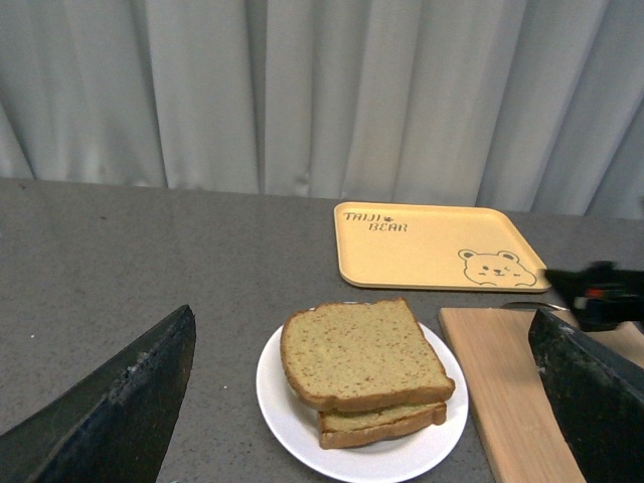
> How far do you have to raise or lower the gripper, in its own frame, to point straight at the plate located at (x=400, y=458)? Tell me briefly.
Around 9.6 inches down, I think.
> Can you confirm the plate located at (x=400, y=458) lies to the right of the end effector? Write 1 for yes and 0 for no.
1
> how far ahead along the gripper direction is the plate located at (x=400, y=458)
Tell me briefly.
The plate located at (x=400, y=458) is 4.6 inches ahead.
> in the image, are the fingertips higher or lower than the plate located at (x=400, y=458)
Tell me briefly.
The fingertips are higher in the image.
